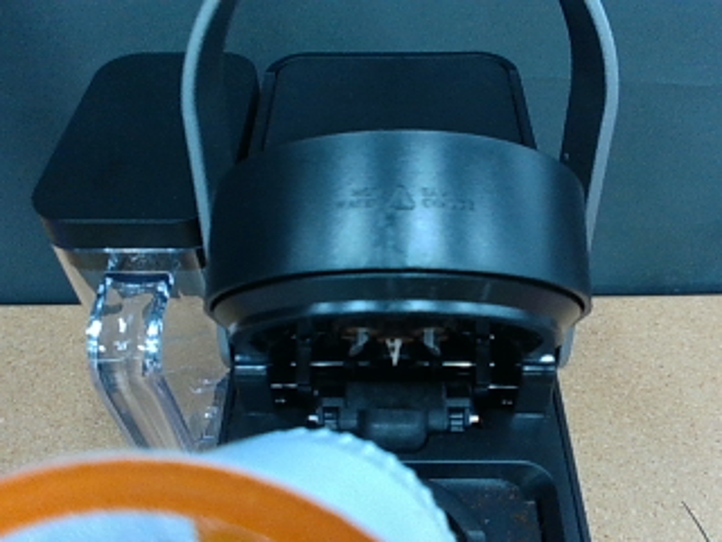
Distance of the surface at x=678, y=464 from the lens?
approx. 20.4 in
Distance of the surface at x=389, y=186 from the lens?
approx. 6.0 in
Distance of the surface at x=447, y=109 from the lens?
approx. 12.1 in
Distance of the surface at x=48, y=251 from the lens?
approx. 23.6 in
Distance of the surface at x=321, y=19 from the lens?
approx. 18.2 in
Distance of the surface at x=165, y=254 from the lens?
approx. 10.8 in
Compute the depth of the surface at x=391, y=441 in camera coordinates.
approx. 9.1 in
